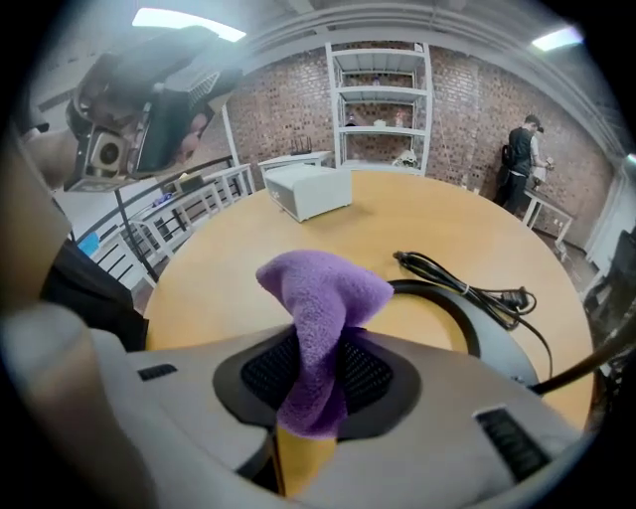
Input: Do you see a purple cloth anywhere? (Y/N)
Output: Y
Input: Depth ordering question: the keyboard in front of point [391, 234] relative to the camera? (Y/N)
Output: keyboard not visible
